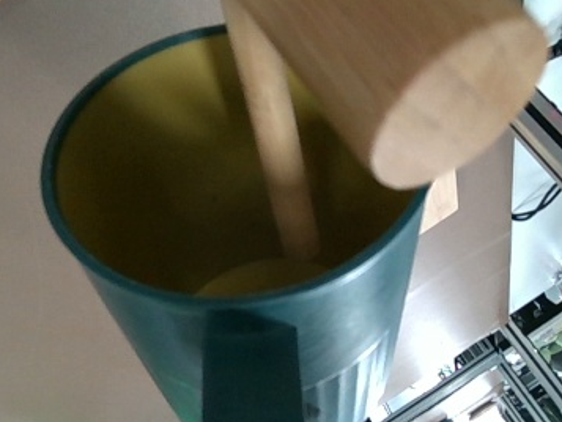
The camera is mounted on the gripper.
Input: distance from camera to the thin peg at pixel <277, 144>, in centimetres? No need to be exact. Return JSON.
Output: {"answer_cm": 14}
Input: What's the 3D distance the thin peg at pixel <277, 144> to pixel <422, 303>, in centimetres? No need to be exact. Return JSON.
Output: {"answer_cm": 108}
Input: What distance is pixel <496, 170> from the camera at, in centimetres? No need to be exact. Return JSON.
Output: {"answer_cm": 85}
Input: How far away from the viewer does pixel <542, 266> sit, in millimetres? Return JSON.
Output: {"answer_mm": 1441}
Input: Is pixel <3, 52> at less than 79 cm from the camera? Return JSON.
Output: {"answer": true}
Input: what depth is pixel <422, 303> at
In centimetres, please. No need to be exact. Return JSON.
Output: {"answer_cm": 116}
